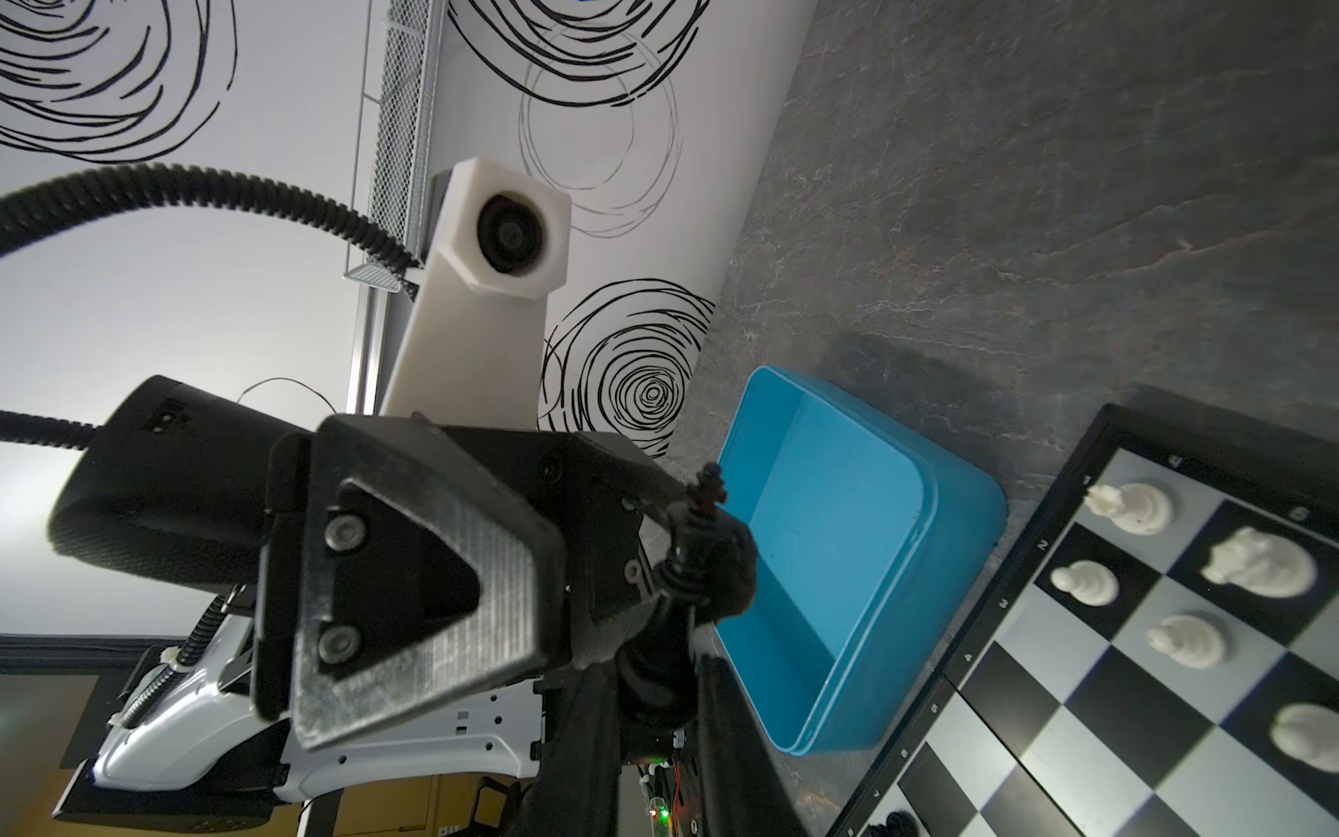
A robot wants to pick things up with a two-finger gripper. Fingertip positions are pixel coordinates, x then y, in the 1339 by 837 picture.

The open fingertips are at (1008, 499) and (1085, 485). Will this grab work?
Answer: No

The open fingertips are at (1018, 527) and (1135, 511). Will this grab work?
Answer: No

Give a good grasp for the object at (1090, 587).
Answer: [[1047, 584], [1140, 583]]

